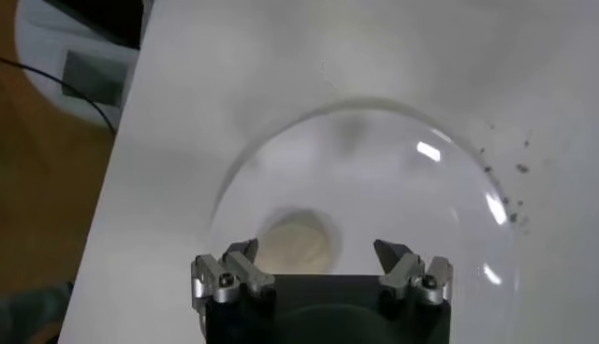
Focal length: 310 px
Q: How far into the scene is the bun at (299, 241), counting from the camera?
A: 12.5 in
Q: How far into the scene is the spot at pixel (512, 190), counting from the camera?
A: 13.6 in
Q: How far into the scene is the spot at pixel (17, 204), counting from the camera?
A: 41.5 in
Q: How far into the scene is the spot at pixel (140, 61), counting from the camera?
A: 13.1 in
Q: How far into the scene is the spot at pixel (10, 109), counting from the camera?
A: 42.0 in
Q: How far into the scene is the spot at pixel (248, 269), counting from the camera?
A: 5.3 in
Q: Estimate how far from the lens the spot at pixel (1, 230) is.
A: 41.2 in
